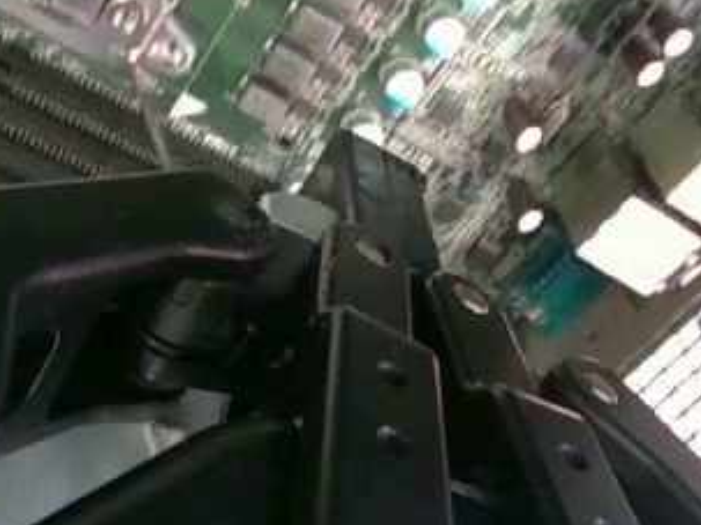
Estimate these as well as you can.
From the camera's point of view, is the point at (146, 237) more than 50 millimeters away? Reply YES or NO.
YES
So how far away from us is the point at (364, 493) in this picture? Answer in mm.
It's 77 millimeters away.
I want to know how far the point at (82, 213) is from the camera. Answer in mm.
98 millimeters from the camera.
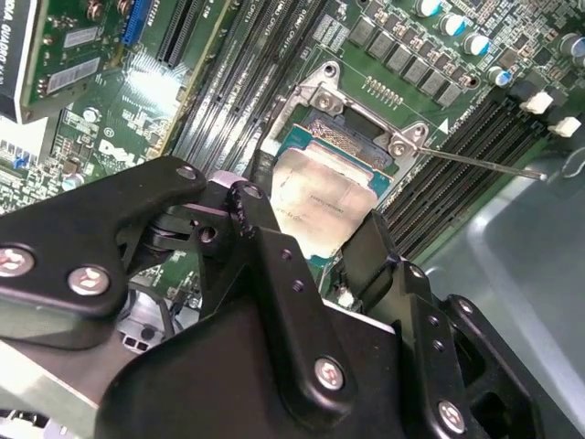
From the camera's point of view, is the point at (40, 206) more than 200 millimeters away? Reply YES or NO.
NO
So how far away from us is the point at (132, 142) in this picture? Answer in mm.
It's 195 millimeters away.
I want to know how far the point at (443, 364) is from the camera. Answer in mm.
82 millimeters from the camera.
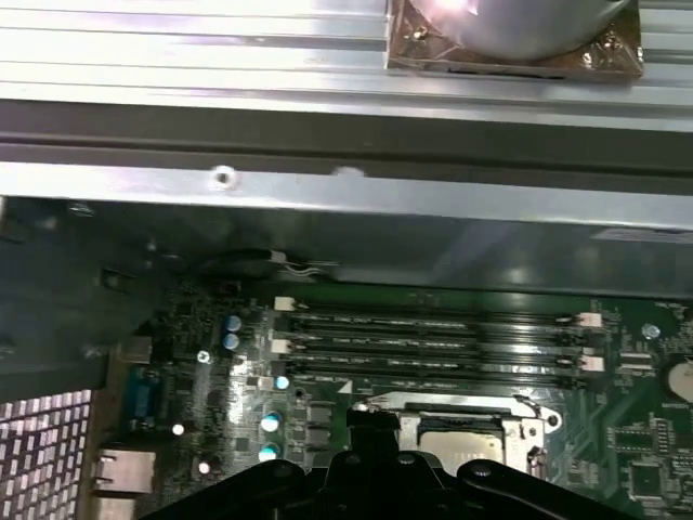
From the camera's point of view, is the heatsink located at (509, 34) more than 400 millimeters away? Reply YES or NO.
NO
So how far away from us is the point at (611, 151) in this picture? Answer in mm.
It's 77 millimeters away.
I want to know how far the point at (558, 114) is from the camera. Answer in mm.
263 millimeters from the camera.
